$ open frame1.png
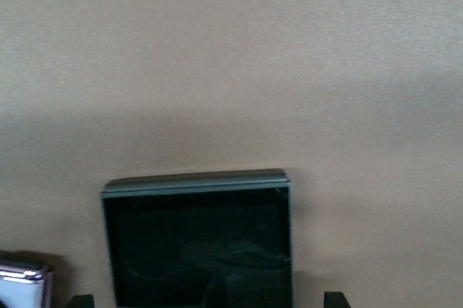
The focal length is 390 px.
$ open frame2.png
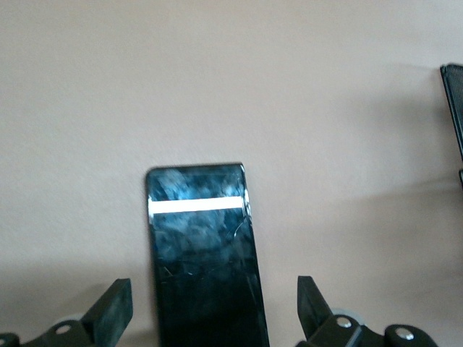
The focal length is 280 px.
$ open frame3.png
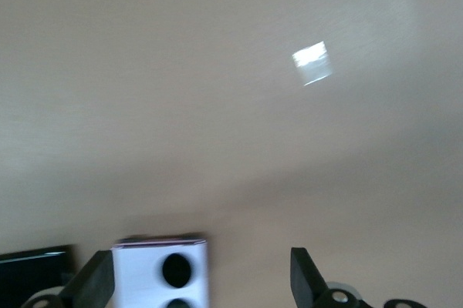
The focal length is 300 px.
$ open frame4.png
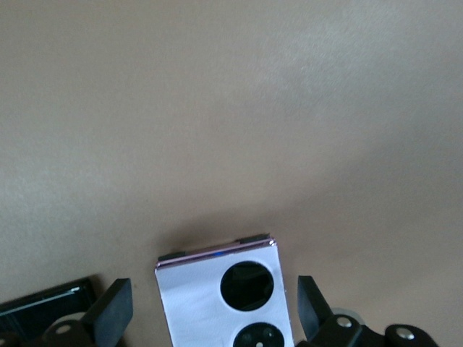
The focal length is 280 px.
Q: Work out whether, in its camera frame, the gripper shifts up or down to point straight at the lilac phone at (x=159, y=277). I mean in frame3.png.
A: Pointing the TCP at the lilac phone at (x=159, y=277) means moving it in the image down.
